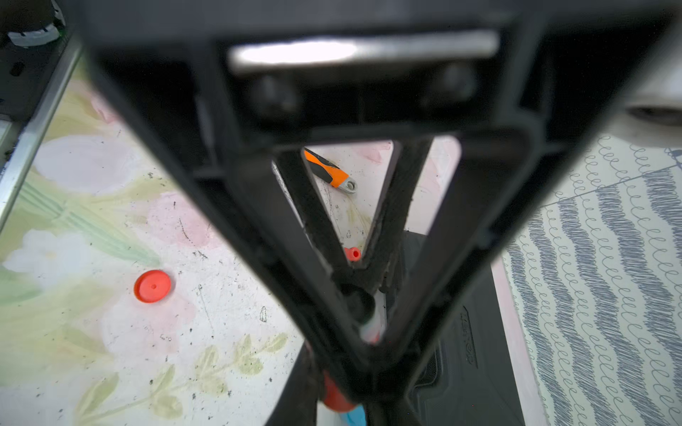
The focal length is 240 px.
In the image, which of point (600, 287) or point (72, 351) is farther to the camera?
point (600, 287)

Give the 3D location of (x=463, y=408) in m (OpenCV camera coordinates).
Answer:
(0.138, 0.204, 0.260)

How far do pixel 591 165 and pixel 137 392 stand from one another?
704 millimetres

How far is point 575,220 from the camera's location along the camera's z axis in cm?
44.6

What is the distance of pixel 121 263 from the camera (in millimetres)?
212

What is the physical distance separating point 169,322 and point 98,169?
152mm

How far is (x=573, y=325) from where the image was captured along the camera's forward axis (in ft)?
1.415

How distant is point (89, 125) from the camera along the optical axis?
23.4cm

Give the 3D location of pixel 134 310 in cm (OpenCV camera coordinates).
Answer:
(-17.7, 8.3, 20.7)

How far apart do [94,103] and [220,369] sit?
0.909 ft

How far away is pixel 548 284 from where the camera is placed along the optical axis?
46.9 centimetres

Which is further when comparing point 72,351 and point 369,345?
point 72,351

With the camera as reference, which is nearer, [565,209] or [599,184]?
[599,184]

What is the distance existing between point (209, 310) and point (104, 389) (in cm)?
8.3

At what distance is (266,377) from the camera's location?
9.34 inches

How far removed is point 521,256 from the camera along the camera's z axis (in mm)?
514

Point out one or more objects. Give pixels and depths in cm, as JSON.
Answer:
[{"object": "orange-handled wrench", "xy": [328, 172], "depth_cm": 34.0}, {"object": "flat red disc cap", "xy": [152, 286], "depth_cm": 21.6}]

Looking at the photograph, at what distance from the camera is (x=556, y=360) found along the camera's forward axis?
1.464 feet
